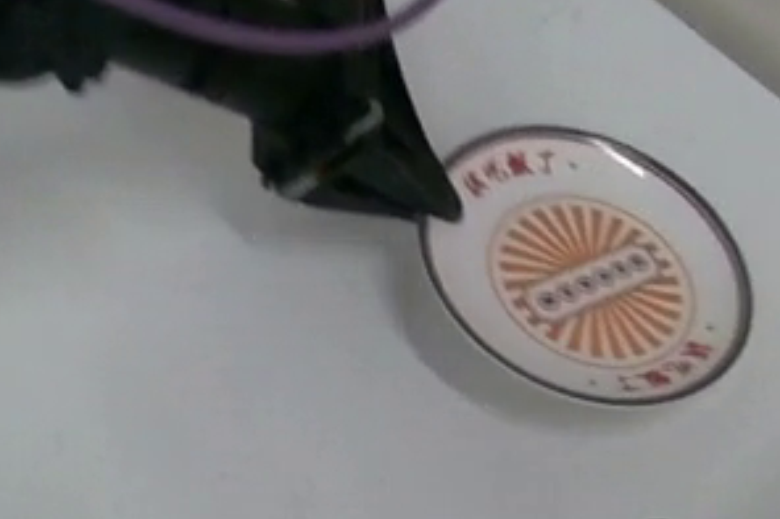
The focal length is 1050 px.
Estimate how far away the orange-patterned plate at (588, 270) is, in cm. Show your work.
Physical size ≈ 15.6 cm
Opposite edges: (464, 219), (746, 329)
Size in pixels = √((746 - 464)² + (329 - 219)²) = 303 px
Distance = focal length · physical size / size in pixels = 1050 · 15.6 / 303 = 54.1 cm
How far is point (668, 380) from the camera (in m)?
0.520
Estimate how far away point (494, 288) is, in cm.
53.8
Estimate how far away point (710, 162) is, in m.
0.582
